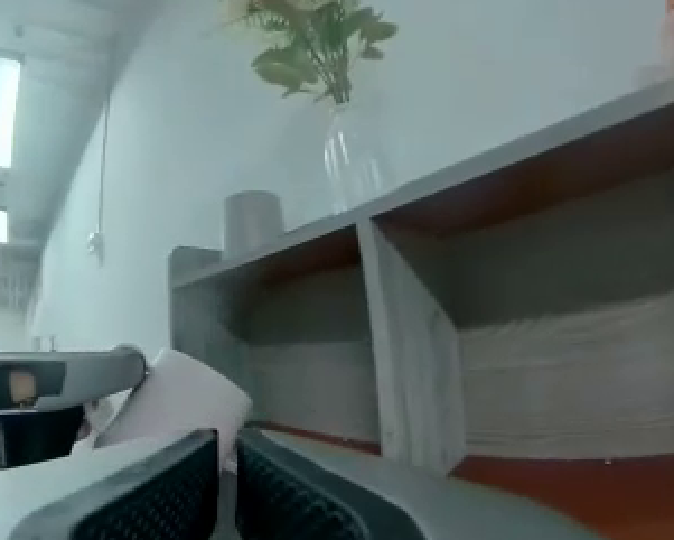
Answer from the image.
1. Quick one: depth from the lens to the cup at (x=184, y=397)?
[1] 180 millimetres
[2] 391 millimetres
1
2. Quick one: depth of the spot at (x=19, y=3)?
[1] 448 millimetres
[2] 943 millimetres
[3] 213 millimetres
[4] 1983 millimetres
2
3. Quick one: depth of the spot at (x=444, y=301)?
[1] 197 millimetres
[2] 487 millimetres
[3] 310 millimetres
3
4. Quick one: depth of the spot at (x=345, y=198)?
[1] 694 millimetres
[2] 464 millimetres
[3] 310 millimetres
3
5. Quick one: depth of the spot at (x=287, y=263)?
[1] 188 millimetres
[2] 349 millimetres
2
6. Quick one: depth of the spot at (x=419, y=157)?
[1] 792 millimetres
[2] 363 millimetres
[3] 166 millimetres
2
